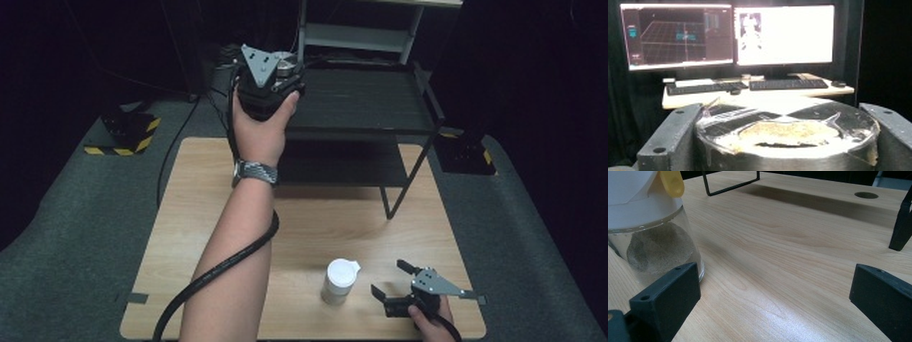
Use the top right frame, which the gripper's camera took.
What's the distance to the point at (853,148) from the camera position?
7.2 centimeters
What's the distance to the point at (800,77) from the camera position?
190.9 centimeters
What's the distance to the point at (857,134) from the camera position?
7.9 centimeters
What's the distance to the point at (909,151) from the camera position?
7.2 centimeters
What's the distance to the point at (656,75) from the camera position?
174.8 centimeters
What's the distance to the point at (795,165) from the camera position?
6.7 centimeters
